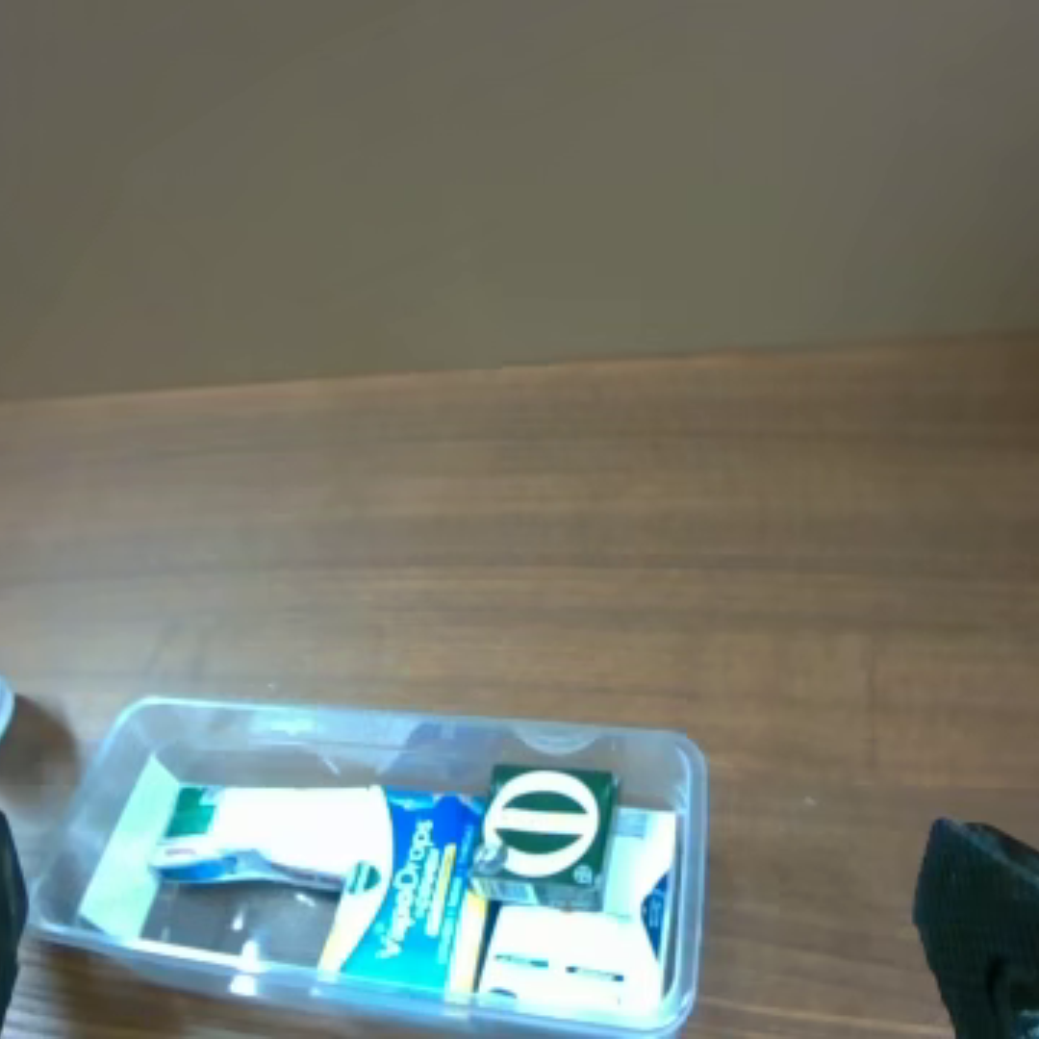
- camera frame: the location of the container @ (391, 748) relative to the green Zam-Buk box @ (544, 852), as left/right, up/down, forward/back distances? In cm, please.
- left by 7.8 cm, up by 3.4 cm, forward by 6.1 cm
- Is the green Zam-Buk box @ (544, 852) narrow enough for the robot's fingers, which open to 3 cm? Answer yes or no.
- no
